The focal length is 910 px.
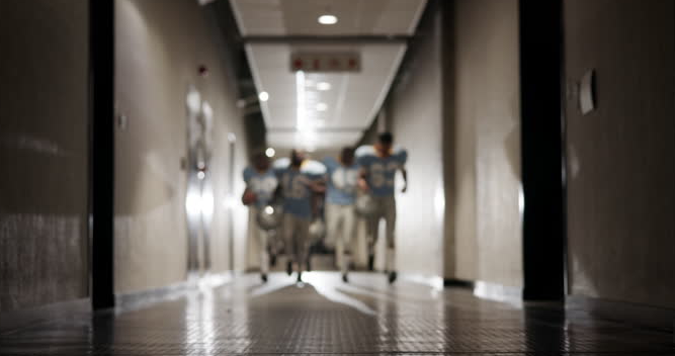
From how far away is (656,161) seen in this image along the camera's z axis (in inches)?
149

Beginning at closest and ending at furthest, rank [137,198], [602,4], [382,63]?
[602,4], [137,198], [382,63]

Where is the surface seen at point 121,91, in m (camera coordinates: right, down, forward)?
(-1.40, -0.56, 5.91)

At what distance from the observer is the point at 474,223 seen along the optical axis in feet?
27.2

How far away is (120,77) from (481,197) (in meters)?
3.43

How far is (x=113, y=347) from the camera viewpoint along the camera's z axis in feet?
10.6

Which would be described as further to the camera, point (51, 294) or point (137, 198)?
point (137, 198)

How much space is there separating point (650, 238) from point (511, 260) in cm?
279

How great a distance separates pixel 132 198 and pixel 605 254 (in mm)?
3174

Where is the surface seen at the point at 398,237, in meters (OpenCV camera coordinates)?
(1.03, 1.00, 15.47)

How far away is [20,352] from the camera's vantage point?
3046 millimetres

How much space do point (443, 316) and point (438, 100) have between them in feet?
16.4

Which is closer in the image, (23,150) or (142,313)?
(23,150)

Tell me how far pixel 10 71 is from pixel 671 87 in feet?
8.96

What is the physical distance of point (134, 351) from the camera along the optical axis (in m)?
3.09

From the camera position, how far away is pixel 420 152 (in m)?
12.0

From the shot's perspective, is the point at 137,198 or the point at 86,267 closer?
the point at 86,267

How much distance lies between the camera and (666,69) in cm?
369

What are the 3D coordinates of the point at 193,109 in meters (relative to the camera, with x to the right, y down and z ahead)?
(-1.47, -0.70, 9.30)

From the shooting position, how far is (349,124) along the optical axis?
67.6 ft

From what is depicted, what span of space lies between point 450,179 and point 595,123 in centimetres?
478

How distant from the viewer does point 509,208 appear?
6.68m

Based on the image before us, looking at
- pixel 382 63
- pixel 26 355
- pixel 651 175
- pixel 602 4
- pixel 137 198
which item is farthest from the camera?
pixel 382 63
